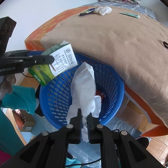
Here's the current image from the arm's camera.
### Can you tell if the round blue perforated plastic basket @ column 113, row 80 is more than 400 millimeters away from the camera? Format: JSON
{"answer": false}

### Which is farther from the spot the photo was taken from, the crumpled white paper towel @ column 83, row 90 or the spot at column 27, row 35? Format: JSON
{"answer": "spot at column 27, row 35"}

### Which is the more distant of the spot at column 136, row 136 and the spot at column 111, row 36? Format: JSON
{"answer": "spot at column 136, row 136"}

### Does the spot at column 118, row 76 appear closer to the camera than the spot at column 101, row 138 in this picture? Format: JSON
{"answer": false}

